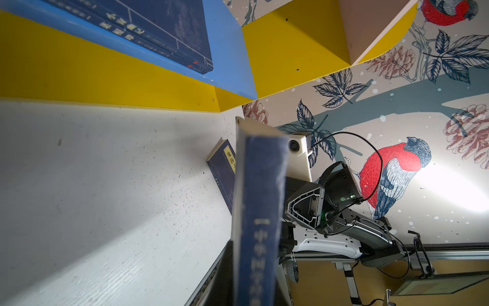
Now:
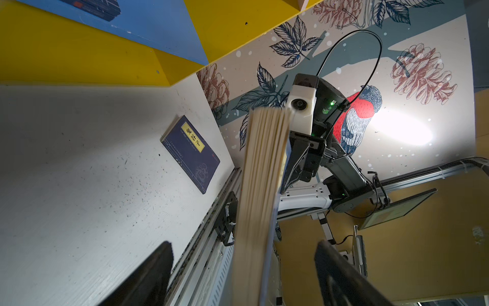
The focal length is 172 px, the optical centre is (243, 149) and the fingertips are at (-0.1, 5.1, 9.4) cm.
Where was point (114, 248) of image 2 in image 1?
[161, 251]
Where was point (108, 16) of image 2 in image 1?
[204, 71]
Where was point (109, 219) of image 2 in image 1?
[161, 225]
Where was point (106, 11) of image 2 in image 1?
[204, 69]
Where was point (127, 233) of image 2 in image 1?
[171, 240]
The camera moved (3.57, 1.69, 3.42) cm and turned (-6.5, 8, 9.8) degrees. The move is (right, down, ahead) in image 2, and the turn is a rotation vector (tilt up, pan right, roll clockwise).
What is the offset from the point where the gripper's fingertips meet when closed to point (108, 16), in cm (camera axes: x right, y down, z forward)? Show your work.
Match in image 1: (204, 71)
Lens distortion: small
Without the rotation = (204, 71) rotated by (6.5, -8, -9.8) degrees = (158, 52)
Shift in x = 158 − 108 = 50 px
Pixels from centre = 158 − 243 = -85 px
Depth = (focal length × move right − pixels from centre × move ahead) ÷ shift = (172 × 3.57 − (-85) × 3.42) ÷ 50 = (614.04 − (-290.7)) ÷ 50 = 904.74 ÷ 50 = 18.1 cm
Right of the camera ≈ -14.3 cm
Down from the camera ≈ -13.0 cm
From the fingertips = (right, down, depth) − fingertips = (-14.3, -13.0, 18.1) − (-0.1, 5.1, 9.4) = (-14.2, -18.1, 8.7) cm
If I closed now, would that point be between the fingertips? no
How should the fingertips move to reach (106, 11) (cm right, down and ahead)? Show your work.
Match in image 1: (204, 69)
Lens distortion: small
Without the rotation = (204, 69) rotated by (6.5, -8, -9.8) degrees = (158, 50)
Shift in x = 158 − 106 = 52 px
Pixels from centre = 158 − 243 = -85 px
Depth = (focal length × move right − pixels from centre × move ahead) ÷ shift = (172 × 3.57 − (-85) × 3.42) ÷ 52 = (614.04 − (-290.7)) ÷ 52 = 904.74 ÷ 52 = 17.4 cm
Right of the camera ≈ -14.0 cm
Down from the camera ≈ -13.1 cm
From the fingertips = (right, down, depth) − fingertips = (-14.0, -13.1, 17.4) − (-0.1, 5.1, 9.4) = (-13.9, -18.2, 8.0) cm
If I closed now, would that point be between the fingertips? no
